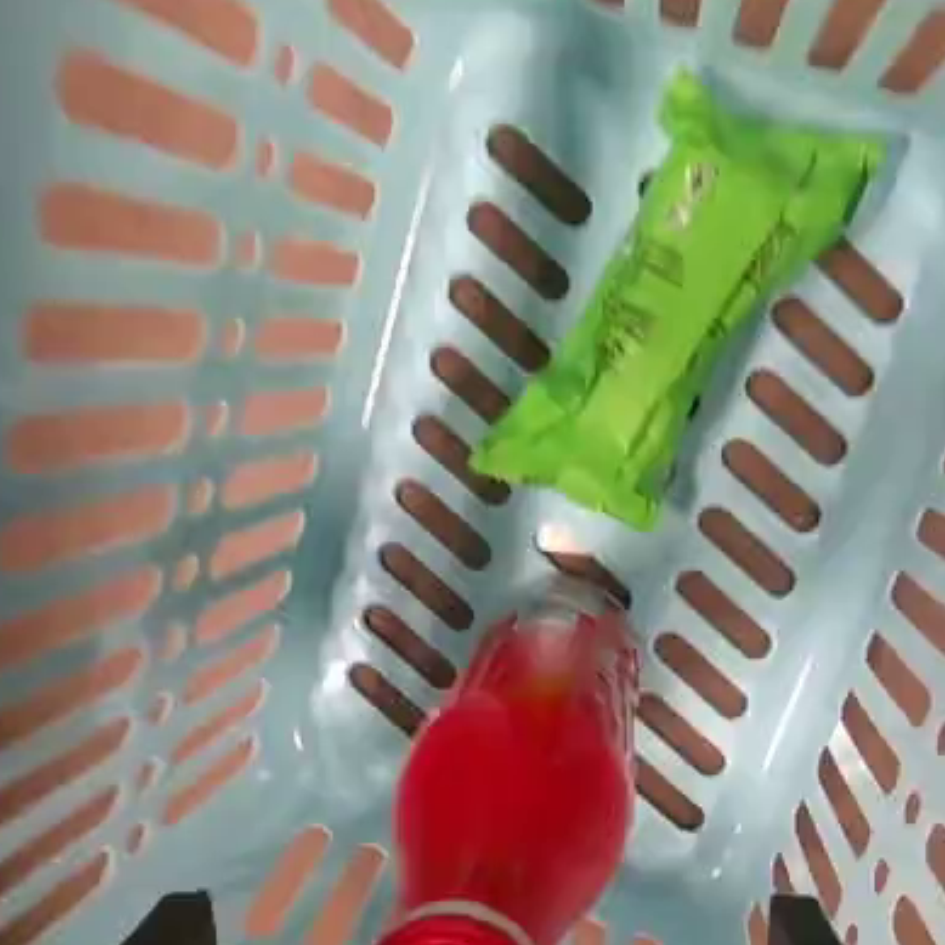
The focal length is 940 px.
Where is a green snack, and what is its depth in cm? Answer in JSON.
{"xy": [674, 292], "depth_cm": 23.4}
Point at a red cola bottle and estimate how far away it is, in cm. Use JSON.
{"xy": [496, 839], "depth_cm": 17.2}
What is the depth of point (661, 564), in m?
0.30
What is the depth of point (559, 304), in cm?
27.9
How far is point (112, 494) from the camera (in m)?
0.19
